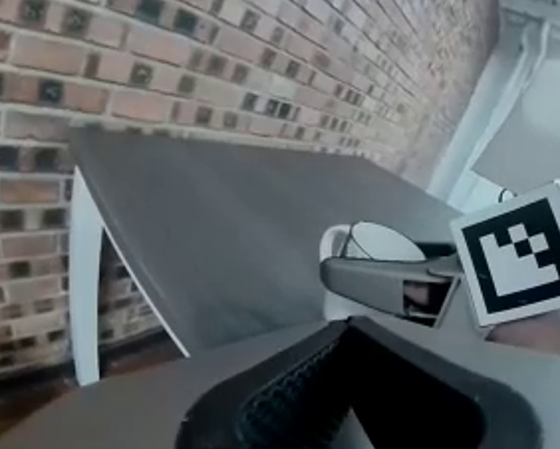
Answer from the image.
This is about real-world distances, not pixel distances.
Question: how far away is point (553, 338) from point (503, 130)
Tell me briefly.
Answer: Estimated: 25.2 cm.

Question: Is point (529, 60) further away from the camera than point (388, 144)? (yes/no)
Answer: Yes

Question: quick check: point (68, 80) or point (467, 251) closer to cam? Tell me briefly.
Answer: Point (467, 251) is in front.

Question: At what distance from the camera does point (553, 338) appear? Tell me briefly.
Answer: 12.5 cm or so.

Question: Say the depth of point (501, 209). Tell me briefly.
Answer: About 13.2 cm from the camera.

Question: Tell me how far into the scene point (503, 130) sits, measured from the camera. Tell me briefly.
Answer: Roughly 27.1 cm.

